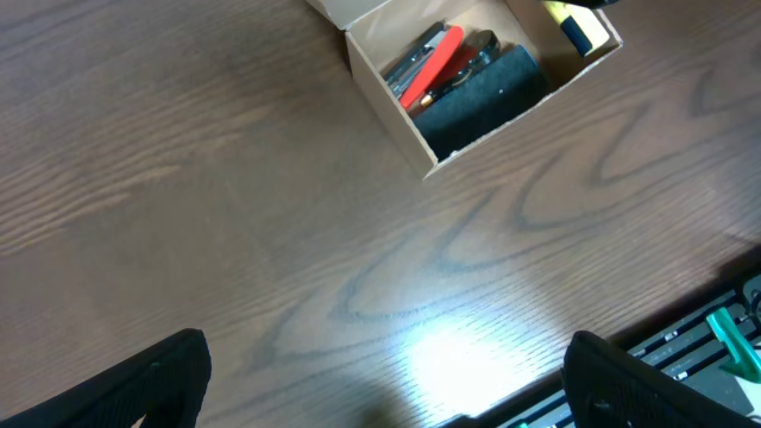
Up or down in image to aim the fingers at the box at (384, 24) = up
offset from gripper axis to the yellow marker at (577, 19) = 0.161 metres right, 0.078 metres up
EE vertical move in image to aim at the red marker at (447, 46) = up
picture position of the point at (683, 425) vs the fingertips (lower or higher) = lower
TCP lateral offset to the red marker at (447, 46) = 0.065 metres right
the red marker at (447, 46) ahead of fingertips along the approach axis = 0.359 metres
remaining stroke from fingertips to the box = 0.313 metres
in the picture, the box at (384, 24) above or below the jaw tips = above
